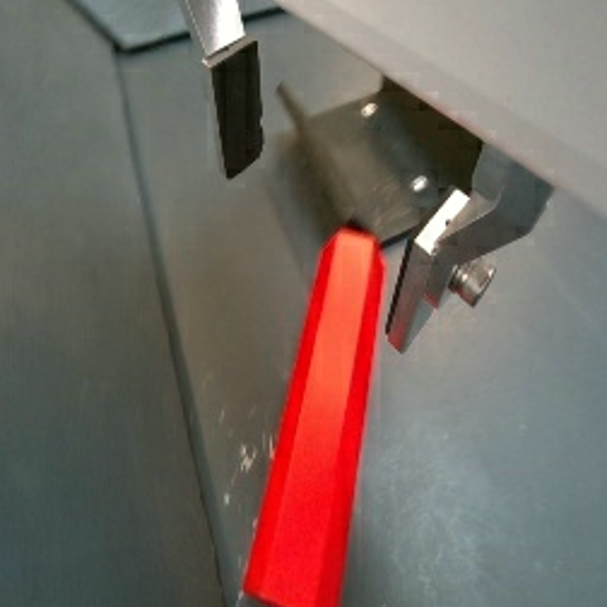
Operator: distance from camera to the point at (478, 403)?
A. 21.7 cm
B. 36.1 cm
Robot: A
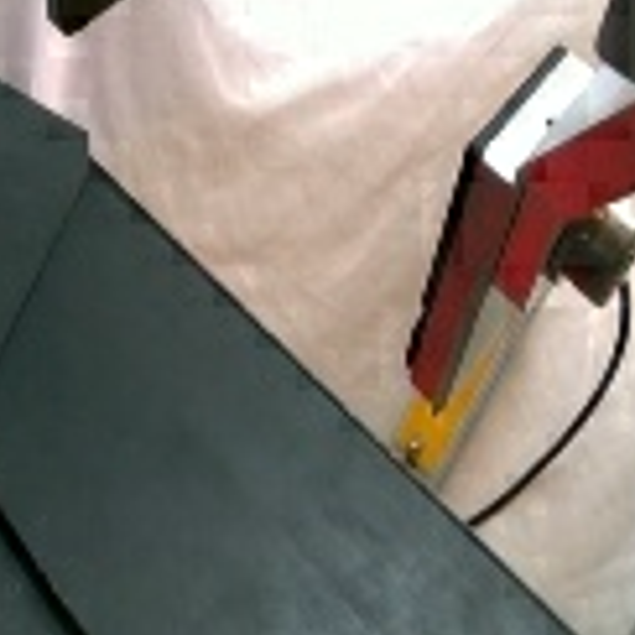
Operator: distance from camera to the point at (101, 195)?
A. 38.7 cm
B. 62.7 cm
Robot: B
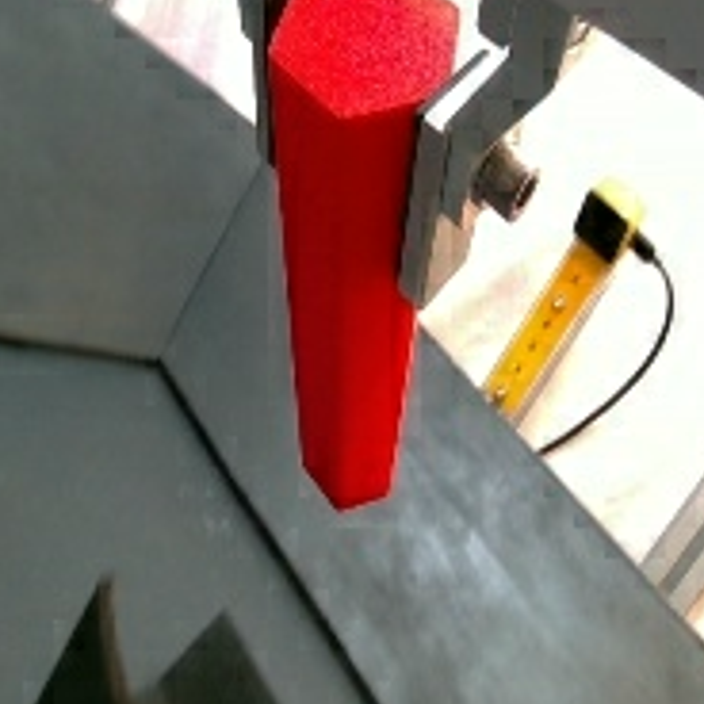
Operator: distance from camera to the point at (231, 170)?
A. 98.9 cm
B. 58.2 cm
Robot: B
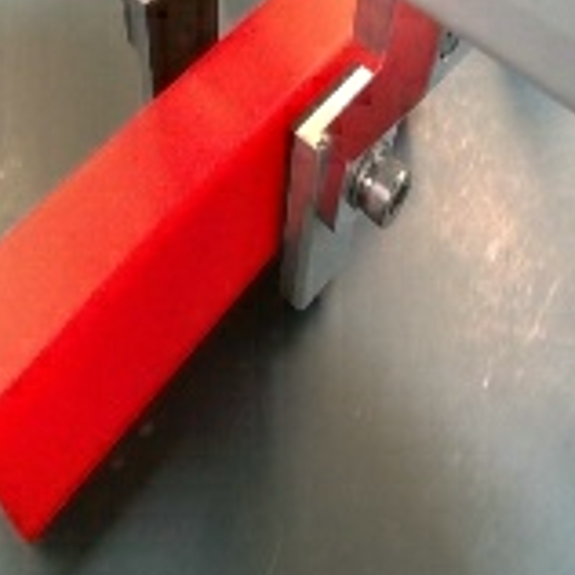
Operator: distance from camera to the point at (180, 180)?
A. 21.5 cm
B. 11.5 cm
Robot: B
